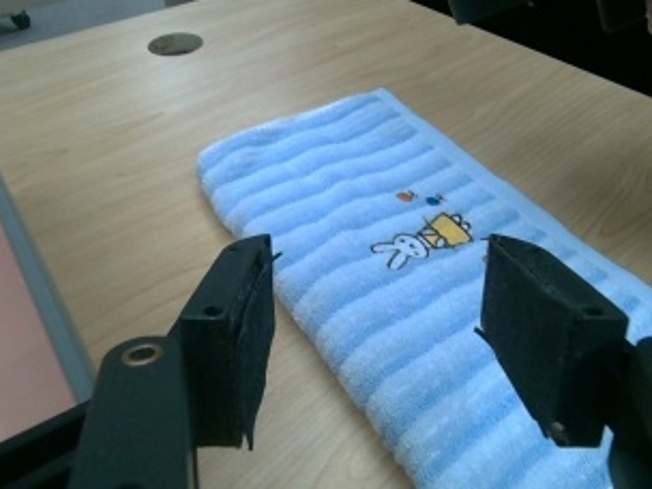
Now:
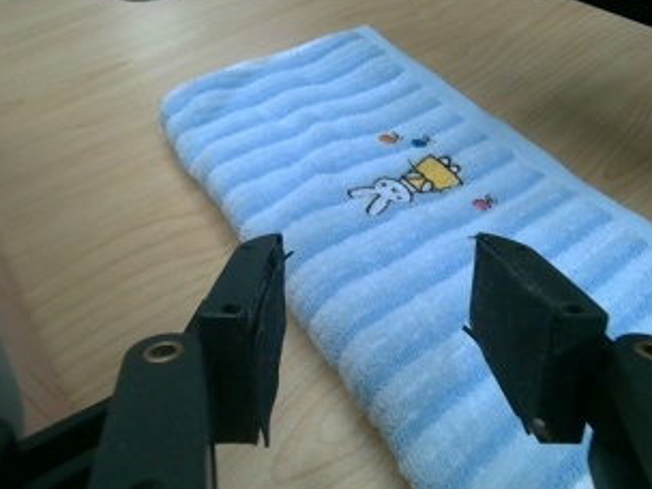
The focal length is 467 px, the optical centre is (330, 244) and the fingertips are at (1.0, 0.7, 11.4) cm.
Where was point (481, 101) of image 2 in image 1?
[486, 162]
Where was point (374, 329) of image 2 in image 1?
[398, 376]
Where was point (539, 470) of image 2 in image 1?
out of view
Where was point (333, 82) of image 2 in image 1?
[353, 141]
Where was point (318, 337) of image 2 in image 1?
[348, 382]
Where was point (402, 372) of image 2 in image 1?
[425, 415]
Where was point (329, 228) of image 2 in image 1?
[355, 281]
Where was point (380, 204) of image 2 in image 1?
[400, 259]
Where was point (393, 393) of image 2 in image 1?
[417, 435]
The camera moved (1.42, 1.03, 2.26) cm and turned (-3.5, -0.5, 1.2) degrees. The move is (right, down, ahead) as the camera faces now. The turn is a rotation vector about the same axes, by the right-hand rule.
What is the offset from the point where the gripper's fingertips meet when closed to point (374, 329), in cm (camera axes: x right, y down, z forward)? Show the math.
Match in image 1: (398, 376)
Lens distortion: small
With the camera's turn undone = (398, 376) rotated by (3.5, 0.5, -1.2) degrees = (404, 344)
Parallax in x = 404 - 374 = 30 px
Pixels from centre = 404 - 330 = 74 px
Depth = (focal length · move right - pixels from centre · move ahead) / parallax = (467 · 1.42 - 74 · 2.26) / 30 = (663.14 - 167.24) / 30 = 495.9 / 30 = 16.5 cm
Right of the camera = (x - centre x) · depth / focal length = (374 - 330) · 16.5 / 467 = 1.6 cm
Down from the camera = (y - centre y) · depth / focal length = (329 - 244) · 16.5 / 467 = 3.0 cm
Offset = (right, down, depth) - fingertips = (1.6, 3.0, 16.5) - (1.0, 0.7, 11.4) = (0.6, 2.3, 5.1) cm
Is that point where the fingertips would close? no
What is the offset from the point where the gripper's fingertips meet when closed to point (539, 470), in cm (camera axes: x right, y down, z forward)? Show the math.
Match in image 1: out of view, so can't triangulate
Depth by eye ≈ 14.0 cm
Right of the camera = (x - centre x) · depth / focal length = (539 - 330) · 14.0 / 467 = 6.3 cm
Down from the camera = (y - centre y) · depth / focal length = (470 - 244) · 14.0 / 467 = 6.8 cm
Offset = (right, down, depth) - fingertips = (6.3, 6.8, 14.0) - (1.0, 0.7, 11.4) = (5.3, 6.1, 2.6) cm
Is that point where the fingertips would close? no
